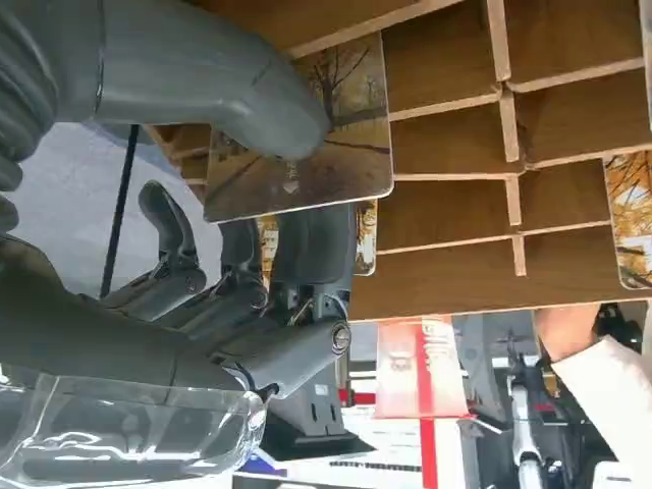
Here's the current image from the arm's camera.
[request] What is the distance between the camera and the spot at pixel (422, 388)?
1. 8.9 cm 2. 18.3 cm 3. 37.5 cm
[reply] 3.
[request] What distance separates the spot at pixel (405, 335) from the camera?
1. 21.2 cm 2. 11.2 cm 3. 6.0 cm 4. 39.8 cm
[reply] 4.
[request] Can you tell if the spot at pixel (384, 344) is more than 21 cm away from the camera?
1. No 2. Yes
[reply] 2.
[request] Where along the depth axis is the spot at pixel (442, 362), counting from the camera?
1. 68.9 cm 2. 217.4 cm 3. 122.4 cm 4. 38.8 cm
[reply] 4.
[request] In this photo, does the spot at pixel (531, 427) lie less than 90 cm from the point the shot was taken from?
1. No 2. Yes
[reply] 1.
